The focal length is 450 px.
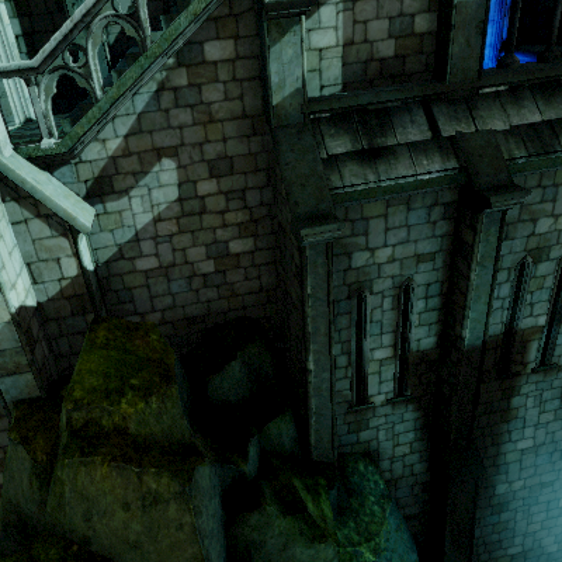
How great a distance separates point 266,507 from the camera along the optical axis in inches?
294

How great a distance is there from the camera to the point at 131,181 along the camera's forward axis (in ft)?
24.9

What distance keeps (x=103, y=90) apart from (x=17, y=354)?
4.43 meters

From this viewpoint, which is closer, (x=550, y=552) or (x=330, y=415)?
(x=330, y=415)

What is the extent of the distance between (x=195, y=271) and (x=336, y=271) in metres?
2.73

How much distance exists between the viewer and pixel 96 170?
7329mm

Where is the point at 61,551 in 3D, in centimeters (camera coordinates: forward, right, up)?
(577, -275, -330)

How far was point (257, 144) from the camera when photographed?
7.86 metres

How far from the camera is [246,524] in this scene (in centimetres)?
732

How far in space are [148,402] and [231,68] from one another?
17.7 ft

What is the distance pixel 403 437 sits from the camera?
11410 millimetres

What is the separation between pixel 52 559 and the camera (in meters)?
5.69

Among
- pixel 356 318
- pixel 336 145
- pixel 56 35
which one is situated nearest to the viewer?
pixel 56 35

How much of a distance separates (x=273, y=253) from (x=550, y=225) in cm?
531

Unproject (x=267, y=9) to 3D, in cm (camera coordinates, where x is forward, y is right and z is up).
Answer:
(600, -18, 390)

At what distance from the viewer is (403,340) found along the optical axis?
10.1 m

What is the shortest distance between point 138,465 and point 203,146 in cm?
503

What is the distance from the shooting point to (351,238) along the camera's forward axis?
8230 millimetres

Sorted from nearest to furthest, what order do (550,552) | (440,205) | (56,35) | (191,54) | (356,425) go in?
(56,35) → (191,54) → (440,205) → (356,425) → (550,552)

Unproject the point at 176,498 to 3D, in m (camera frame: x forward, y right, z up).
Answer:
(6.00, -1.36, -2.70)

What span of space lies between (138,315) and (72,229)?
8.53 ft

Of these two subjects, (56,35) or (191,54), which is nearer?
(56,35)

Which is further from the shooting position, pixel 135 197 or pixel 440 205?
pixel 440 205
